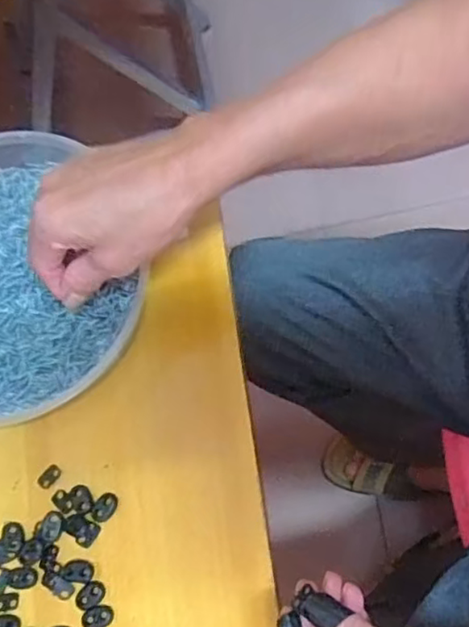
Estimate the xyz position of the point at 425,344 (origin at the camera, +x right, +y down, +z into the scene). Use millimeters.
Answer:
(164, 28, 517)

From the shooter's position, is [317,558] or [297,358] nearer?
[297,358]

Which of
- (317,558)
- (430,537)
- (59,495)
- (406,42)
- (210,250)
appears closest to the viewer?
(406,42)

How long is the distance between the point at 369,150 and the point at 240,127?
0.085 m

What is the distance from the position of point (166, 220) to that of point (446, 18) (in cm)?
19.6

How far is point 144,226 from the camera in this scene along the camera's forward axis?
15.94 inches

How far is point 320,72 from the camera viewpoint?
1.287 feet

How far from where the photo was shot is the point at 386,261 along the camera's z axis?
53.9 cm

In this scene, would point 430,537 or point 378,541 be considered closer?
point 430,537

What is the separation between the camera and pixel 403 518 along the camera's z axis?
862 mm

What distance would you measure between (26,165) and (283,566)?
1.889 ft

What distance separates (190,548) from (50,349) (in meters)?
0.180

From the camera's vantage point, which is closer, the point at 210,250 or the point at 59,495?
the point at 59,495

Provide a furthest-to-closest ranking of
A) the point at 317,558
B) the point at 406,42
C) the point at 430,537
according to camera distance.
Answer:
the point at 317,558 → the point at 430,537 → the point at 406,42

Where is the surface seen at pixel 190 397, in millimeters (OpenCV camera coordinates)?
(-32, 65, 464)

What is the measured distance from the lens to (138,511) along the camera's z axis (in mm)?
439

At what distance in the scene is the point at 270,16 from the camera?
4.289 feet

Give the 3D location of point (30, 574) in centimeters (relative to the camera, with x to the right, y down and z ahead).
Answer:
(-14.5, 18.6, 43.2)

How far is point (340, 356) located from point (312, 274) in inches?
2.92

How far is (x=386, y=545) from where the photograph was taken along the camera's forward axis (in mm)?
837

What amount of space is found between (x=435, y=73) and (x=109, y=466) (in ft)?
1.101

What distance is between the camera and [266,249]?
56.1cm

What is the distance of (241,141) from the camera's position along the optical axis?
397 millimetres
